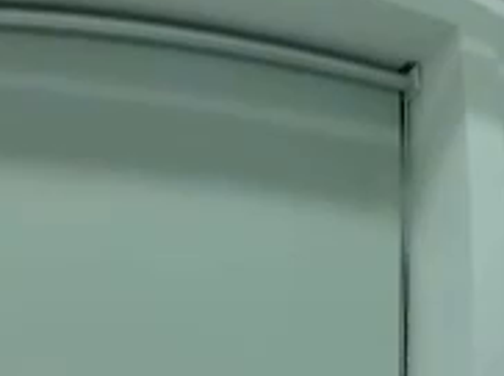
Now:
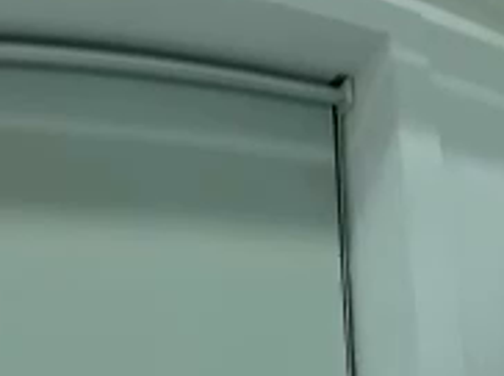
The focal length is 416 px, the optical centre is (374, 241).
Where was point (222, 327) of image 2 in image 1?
[287, 295]
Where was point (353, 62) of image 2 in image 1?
[421, 50]
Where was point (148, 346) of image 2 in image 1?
[216, 308]
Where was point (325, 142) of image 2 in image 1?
[391, 126]
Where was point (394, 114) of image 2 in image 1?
[460, 103]
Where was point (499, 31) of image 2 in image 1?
out of view
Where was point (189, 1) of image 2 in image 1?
out of view
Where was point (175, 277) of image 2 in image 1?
[246, 245]
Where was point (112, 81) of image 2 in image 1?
[192, 59]
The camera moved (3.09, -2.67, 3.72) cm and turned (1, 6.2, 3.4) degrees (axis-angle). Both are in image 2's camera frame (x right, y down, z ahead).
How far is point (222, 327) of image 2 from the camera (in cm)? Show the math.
Same point in image 1: (287, 295)
Lens distortion: too large to triangulate
Depth by eye ≈ 73.3 cm
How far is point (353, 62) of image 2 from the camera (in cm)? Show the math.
Same point in image 1: (421, 50)
Lens distortion: too large to triangulate
Depth by eye ≈ 88.0 cm
